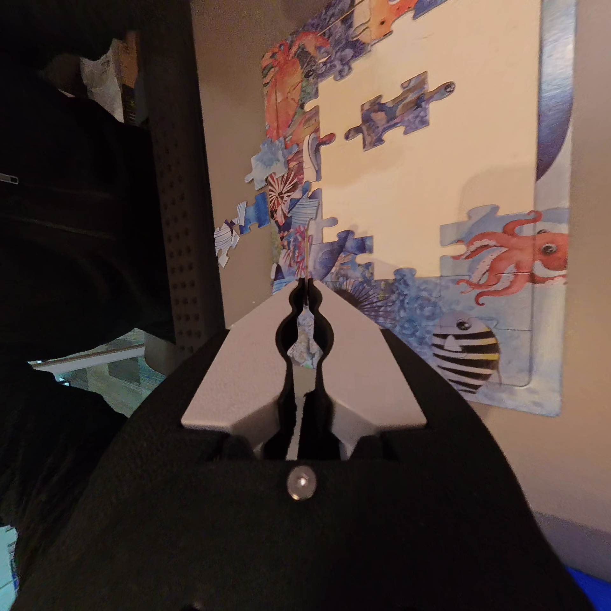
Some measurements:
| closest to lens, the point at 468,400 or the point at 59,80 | The point at 468,400. |
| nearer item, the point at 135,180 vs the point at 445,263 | The point at 445,263. |
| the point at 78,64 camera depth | 2063 millimeters. |
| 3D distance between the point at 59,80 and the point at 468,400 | 3523 millimeters. |
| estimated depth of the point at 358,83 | 197 millimeters. |
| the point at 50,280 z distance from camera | 285 millimeters. |
